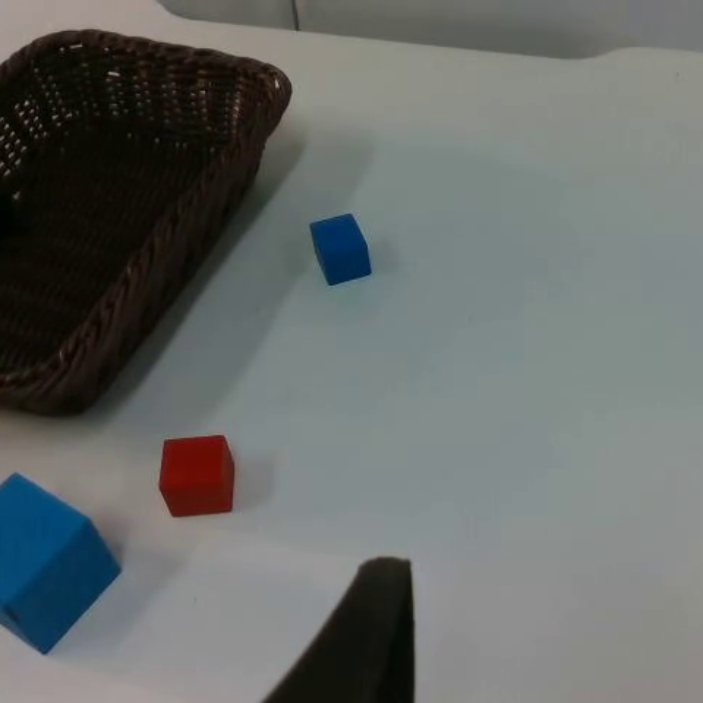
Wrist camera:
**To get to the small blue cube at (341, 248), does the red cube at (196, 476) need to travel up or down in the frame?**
up

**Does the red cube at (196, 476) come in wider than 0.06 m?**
Nope

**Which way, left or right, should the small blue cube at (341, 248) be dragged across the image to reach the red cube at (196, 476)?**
left

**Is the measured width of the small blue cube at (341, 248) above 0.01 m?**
Yep

